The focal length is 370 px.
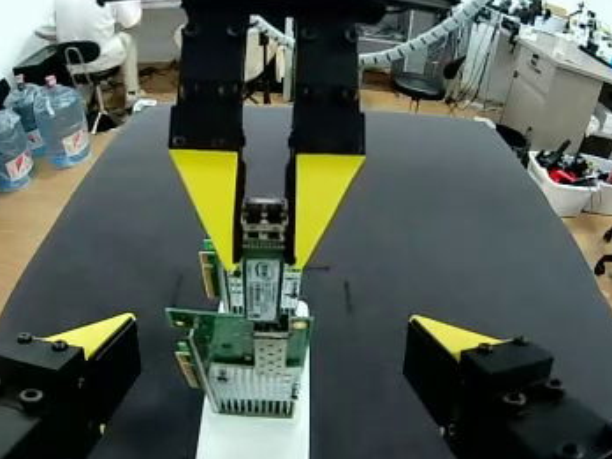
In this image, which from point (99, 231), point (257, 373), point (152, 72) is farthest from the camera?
point (152, 72)

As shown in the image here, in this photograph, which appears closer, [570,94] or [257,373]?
[257,373]

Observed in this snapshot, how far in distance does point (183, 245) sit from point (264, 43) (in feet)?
4.861

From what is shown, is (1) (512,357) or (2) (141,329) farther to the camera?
(2) (141,329)

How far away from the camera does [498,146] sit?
0.592 m

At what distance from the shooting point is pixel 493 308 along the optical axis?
1.138 ft

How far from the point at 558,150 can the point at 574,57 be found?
510 mm

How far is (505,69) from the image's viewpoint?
2011 mm

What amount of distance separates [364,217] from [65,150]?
178.4 centimetres

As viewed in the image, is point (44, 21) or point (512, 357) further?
point (44, 21)

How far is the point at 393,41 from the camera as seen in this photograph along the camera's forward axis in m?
2.356

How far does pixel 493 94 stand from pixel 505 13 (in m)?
0.977

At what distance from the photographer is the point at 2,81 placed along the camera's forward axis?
5.186 feet

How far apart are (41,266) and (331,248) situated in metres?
0.324

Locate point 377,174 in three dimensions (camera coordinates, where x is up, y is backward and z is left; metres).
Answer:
(0.074, -0.501, -0.099)

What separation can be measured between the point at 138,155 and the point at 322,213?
46.3cm

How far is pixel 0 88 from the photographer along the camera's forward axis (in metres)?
1.575

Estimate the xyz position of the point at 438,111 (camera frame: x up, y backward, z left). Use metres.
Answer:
(0.822, -2.459, -0.976)

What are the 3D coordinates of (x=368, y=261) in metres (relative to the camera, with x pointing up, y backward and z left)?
(-0.034, -0.388, -0.066)

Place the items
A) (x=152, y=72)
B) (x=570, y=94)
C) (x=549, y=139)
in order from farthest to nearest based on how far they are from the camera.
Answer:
1. (x=152, y=72)
2. (x=549, y=139)
3. (x=570, y=94)

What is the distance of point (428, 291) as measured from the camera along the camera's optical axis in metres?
0.362

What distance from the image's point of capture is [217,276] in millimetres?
250

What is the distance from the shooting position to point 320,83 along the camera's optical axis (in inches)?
4.63
